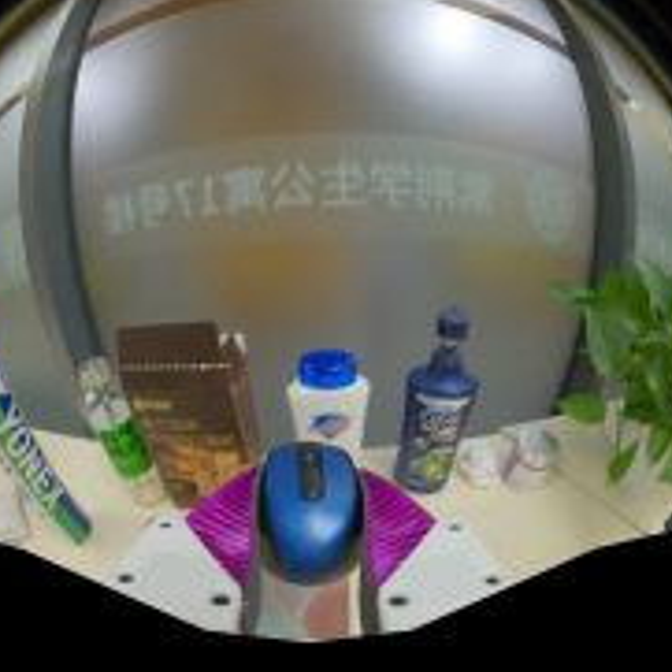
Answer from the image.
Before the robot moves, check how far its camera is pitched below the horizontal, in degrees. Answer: 24
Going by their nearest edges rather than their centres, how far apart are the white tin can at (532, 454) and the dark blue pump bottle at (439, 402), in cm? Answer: 9
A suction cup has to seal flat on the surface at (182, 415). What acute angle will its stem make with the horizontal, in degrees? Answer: 0
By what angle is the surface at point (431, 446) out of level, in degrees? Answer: 90
